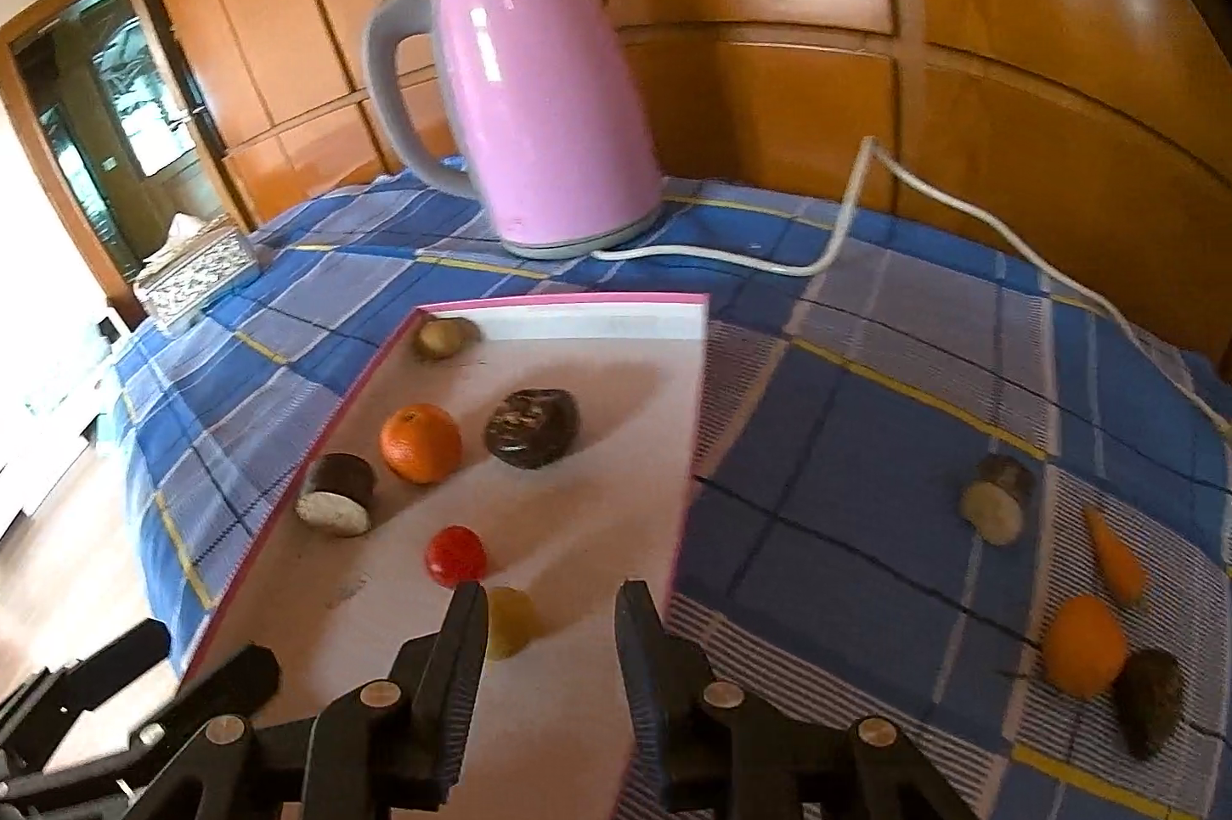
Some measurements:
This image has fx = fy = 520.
farther object (the dark round fruit located at (533, 416) | the greenish fruit located at (443, 337)): The greenish fruit.
farther object (the silver tissue box | the red tomato): The silver tissue box.
farther object (the pink kettle | the small yellow fruit located at (516, 620)): The pink kettle.
measured distance the red tomato located at (456, 553) to the greenish fruit located at (443, 337): 16.1 centimeters.
width of the dark round fruit located at (533, 416) in scene: 4.3 centimeters.
